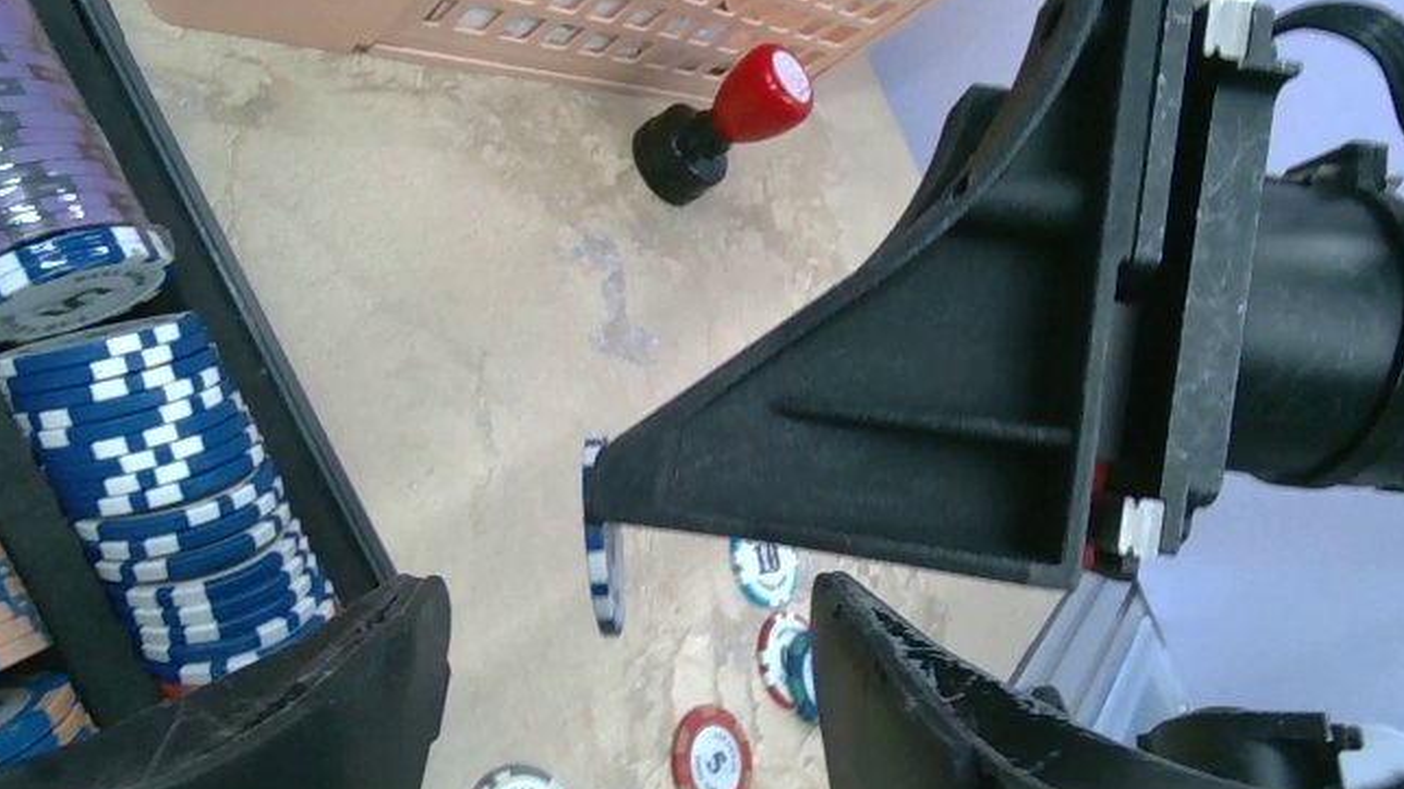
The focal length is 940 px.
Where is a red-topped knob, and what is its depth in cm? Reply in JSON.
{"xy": [766, 92], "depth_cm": 37.1}
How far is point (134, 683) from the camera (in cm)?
17.1
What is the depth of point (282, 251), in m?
0.279
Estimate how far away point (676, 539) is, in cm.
36.3
